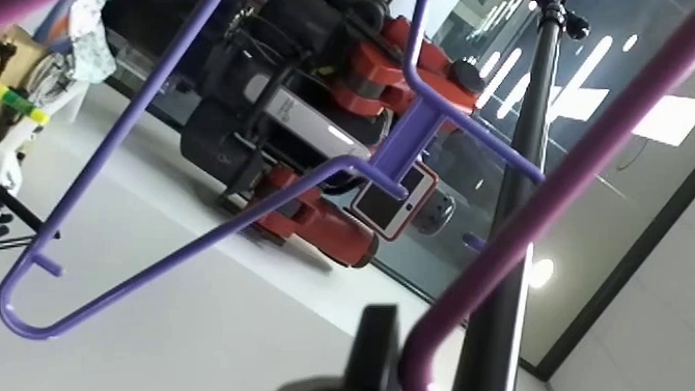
I want the one farther from the camera, point (607, 22) or the rack at (495, 353). Use a full sentence.
Checking point (607, 22) against the rack at (495, 353), the farther from the camera turns out to be point (607, 22).

What is the distance between the rack at (495, 353) and point (119, 162), measured point to point? Use a full sentence.
Measured in 3D, the distance from the rack at (495, 353) to point (119, 162) is 2.25 metres.

Can you tell how far point (119, 162) is from the camera? Use a full sentence.
Point (119, 162) appears at a camera distance of 2.40 metres.

For this image, determine the depth of point (164, 203). Use a full sentence.
In camera coordinates, point (164, 203) has a depth of 2.34 metres.

Distance of point (109, 211) from the lens? Use a full sentence.
The camera is separated from point (109, 211) by 2.28 metres.

